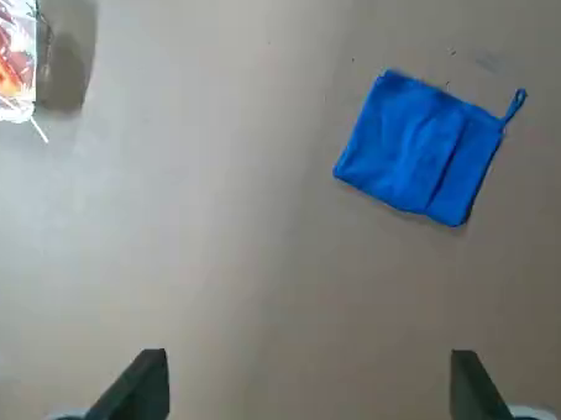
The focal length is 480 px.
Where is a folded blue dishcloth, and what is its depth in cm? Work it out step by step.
Pixel: (420, 150)
Edge pixels: (364, 103), (490, 164)
Size in pixels = sqrt((490 - 364)^2 + (164 - 103)^2) = 140 px
Physical size: about 17.2 cm
Depth = focal length * physical size / size in pixels = 480 * 17.2 / 140 = 59.0 cm
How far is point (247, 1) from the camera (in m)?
0.574
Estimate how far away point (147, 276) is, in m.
0.622
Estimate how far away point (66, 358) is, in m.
0.639
